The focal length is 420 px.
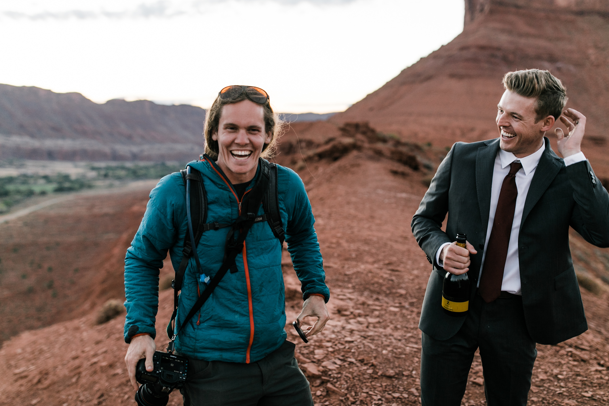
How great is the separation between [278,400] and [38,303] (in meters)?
18.4

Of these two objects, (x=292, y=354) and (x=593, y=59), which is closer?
(x=292, y=354)

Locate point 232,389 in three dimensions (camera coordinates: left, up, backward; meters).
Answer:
(0.29, -0.77, -1.75)

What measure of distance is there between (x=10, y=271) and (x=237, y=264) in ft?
80.7

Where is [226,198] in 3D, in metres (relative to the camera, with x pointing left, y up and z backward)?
(0.34, 0.02, -1.84)

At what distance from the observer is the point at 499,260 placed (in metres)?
1.94

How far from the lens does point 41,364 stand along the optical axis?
6.46 metres

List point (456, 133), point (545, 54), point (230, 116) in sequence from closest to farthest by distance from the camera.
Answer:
1. point (230, 116)
2. point (456, 133)
3. point (545, 54)

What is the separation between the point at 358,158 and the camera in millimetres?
16822

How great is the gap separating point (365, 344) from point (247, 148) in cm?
270

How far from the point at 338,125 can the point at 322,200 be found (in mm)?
14721

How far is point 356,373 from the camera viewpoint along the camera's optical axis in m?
3.45

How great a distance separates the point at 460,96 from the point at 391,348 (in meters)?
48.1

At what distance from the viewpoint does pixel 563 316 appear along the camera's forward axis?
191 centimetres

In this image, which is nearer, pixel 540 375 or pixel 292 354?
pixel 292 354

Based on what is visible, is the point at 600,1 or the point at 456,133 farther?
the point at 600,1

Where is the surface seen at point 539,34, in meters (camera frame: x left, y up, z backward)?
(-30.04, 21.53, -53.05)

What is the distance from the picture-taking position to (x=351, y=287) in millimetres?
5301

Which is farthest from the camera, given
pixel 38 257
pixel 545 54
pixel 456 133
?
pixel 545 54

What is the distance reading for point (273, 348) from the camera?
74.5 inches

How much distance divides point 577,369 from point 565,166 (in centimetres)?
280

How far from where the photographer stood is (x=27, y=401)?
5.10 metres

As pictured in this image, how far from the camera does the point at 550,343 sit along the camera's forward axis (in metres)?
1.94
